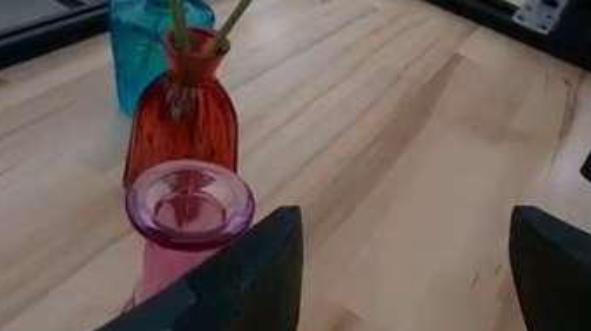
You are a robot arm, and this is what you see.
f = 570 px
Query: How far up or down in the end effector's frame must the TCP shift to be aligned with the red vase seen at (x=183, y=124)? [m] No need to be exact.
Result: down 0.04 metres
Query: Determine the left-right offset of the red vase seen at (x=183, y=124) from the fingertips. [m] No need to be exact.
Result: left 0.11 metres
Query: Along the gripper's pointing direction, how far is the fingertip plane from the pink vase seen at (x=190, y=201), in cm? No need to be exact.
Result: approximately 5 centimetres
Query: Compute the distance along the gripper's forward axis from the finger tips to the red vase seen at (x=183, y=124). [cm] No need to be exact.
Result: approximately 20 centimetres
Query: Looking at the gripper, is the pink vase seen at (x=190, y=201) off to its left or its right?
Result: left
